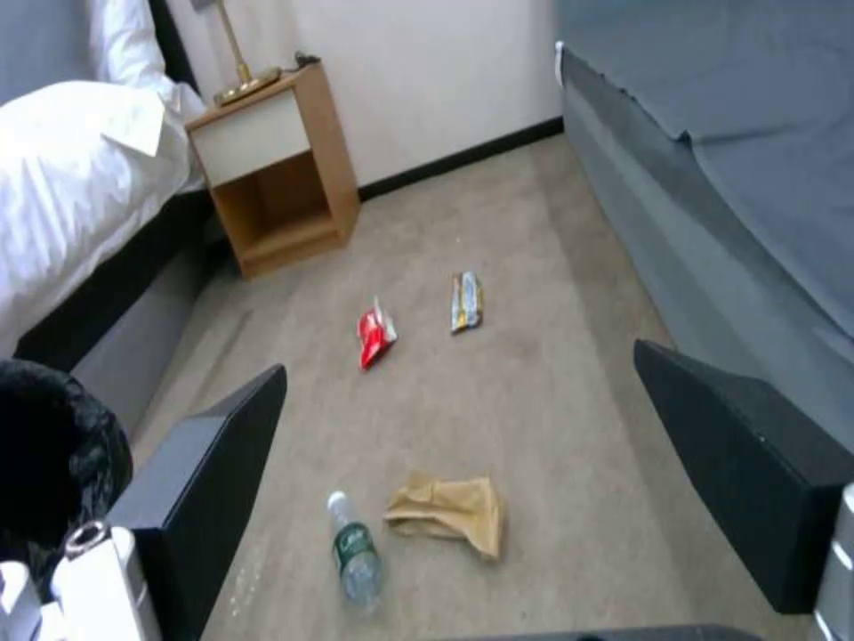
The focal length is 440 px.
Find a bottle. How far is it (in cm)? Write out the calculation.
Position in the image: (360, 568)
Edges: (334, 557), (374, 545)
Size in pixels = sqrt((374 - 334)**2 + (557 - 545)**2) = 42 px
True size ~ 5.6 cm
Distance from the camera = focal length * true size / size in pixels = 440 * 5.6 / 42 = 58.7 cm
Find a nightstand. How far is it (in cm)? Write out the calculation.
Position in the image: (271, 150)
Edges: (212, 194), (345, 149)
Size in pixels = sqrt((345 - 212)**2 + (194 - 149)**2) = 140 px
True size ~ 47.8 cm
Distance from the camera = focal length * true size / size in pixels = 440 * 47.8 / 140 = 150.2 cm
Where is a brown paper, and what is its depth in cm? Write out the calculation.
Position in the image: (431, 506)
Edges: (395, 492), (502, 522)
Size in pixels = sqrt((502 - 395)**2 + (522 - 492)**2) = 111 px
True size ~ 16.2 cm
Distance from the camera = focal length * true size / size in pixels = 440 * 16.2 / 111 = 64.2 cm
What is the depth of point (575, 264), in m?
1.032
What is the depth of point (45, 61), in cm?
125.2
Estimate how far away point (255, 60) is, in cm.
161.2
